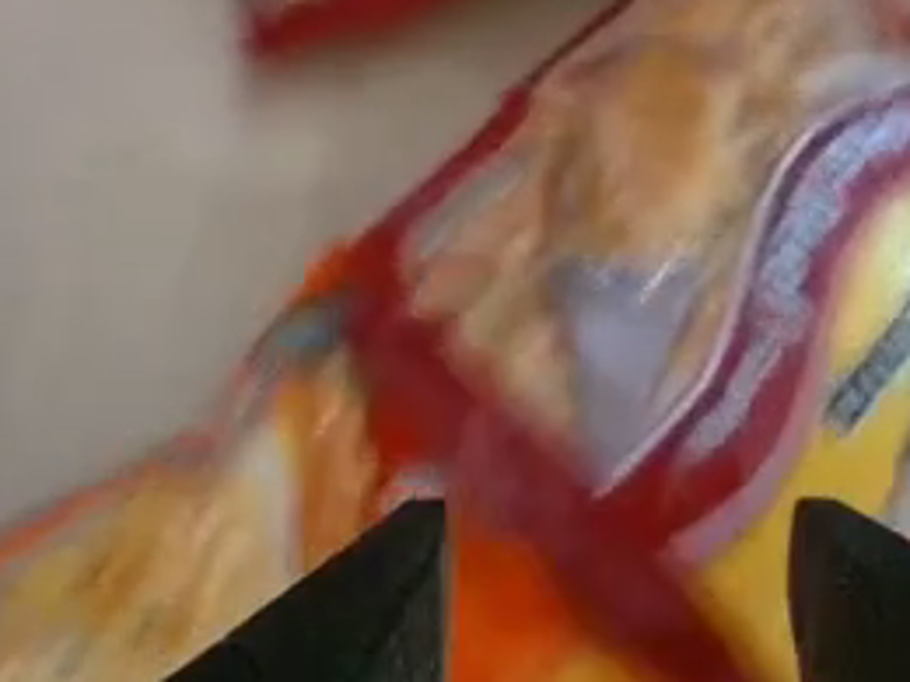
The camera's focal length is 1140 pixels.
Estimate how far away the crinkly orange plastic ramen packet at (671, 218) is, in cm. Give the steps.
Real size ~ 8.8 cm
Endpoints: (535, 79), (903, 457)
Size in the image = sqrt((903 - 535)**2 + (457 - 79)**2) = 528 px
Distance from the camera = focal length * real size / size in the image = 1140 * 8.8 / 528 = 19.0 cm
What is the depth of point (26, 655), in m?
0.148
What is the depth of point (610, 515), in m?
0.180
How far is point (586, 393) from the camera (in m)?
0.179
